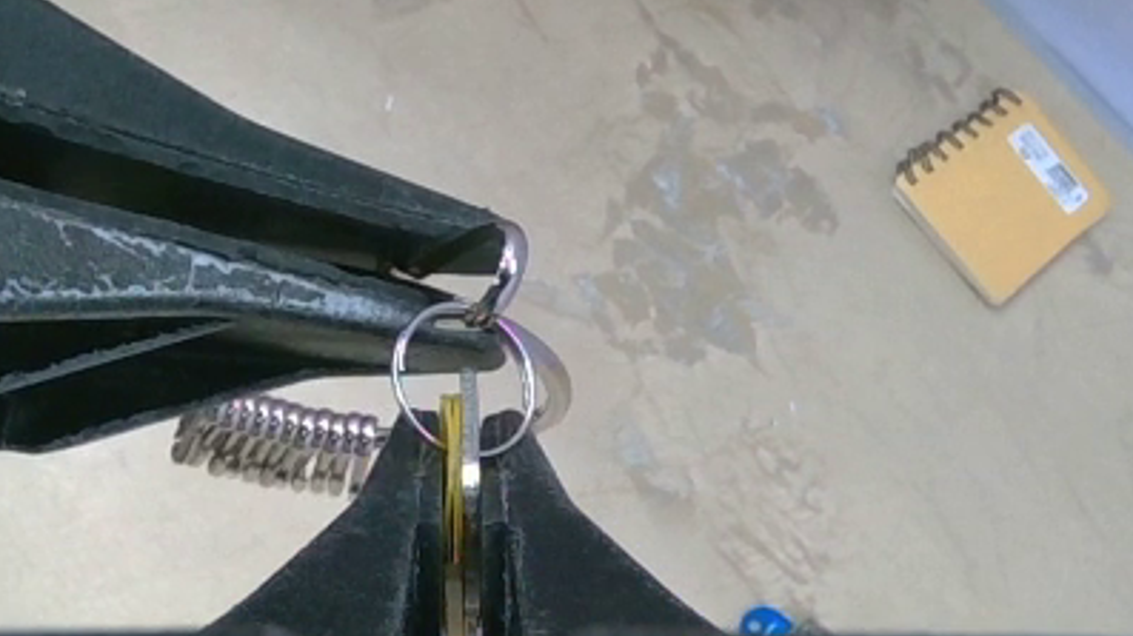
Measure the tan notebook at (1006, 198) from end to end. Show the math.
True size ≈ 8.5 cm
Opposite edges: (946, 129), (1057, 256)
Apparent size = √((1057 − 946)² + (256 − 129)²) = 169 px
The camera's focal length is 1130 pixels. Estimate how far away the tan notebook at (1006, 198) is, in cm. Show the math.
Depth = focal length × true size / apparent size = 1130 × 8.5 / 169 = 56.8 cm
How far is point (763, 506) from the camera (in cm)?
49.5
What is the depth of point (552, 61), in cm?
55.3
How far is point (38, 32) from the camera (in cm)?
12.4
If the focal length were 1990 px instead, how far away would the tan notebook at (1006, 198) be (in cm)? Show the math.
Depth = focal length × true size / apparent size = 1990 × 8.5 / 169 = 100.1 cm
